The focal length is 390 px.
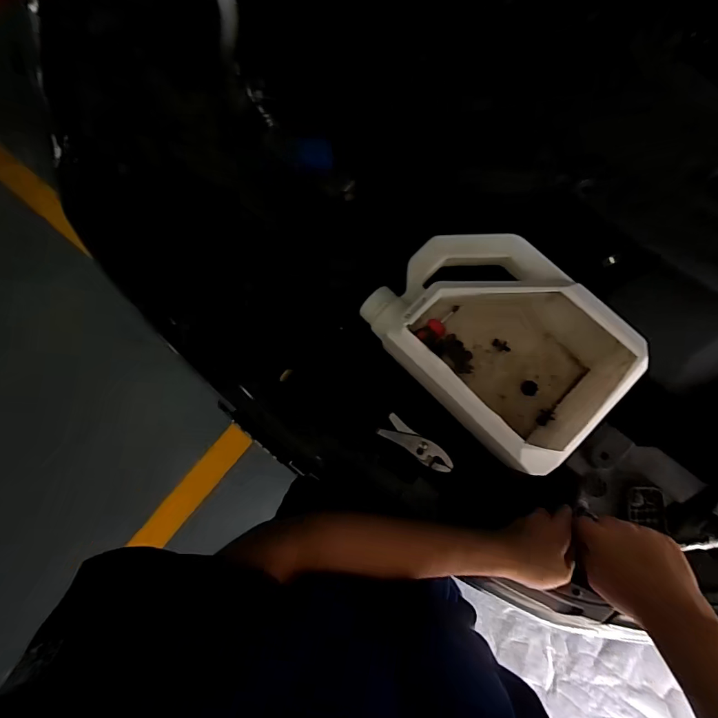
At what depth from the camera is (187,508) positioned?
4.111ft

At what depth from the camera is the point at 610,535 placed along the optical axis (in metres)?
0.39

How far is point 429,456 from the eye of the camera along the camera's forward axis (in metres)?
0.51

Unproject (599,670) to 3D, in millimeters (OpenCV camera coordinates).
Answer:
(781, 1011, 1262)

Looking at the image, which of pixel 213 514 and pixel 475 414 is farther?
pixel 213 514

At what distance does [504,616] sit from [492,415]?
1223mm

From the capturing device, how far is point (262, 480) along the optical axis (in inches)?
54.56

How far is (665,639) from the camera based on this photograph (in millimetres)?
345

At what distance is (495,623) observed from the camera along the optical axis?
1.28 metres

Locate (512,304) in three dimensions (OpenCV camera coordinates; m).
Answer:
(0.207, -0.074, 0.526)

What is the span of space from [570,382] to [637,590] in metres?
0.24

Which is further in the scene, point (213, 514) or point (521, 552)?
point (213, 514)

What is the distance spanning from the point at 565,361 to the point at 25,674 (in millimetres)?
577

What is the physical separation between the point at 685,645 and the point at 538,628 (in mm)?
1159

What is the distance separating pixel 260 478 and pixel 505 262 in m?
1.18

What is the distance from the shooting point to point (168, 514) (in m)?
1.21

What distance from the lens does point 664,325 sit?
0.57 m

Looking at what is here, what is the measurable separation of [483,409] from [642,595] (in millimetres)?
216

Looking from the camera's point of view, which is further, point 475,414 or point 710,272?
point 710,272

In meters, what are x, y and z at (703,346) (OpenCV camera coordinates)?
(0.488, -0.017, 0.551)

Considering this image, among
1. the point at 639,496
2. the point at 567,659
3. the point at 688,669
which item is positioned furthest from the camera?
the point at 567,659

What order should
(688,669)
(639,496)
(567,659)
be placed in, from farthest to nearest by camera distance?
(567,659) > (639,496) > (688,669)

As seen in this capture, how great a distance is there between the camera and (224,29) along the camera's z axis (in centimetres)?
75.1
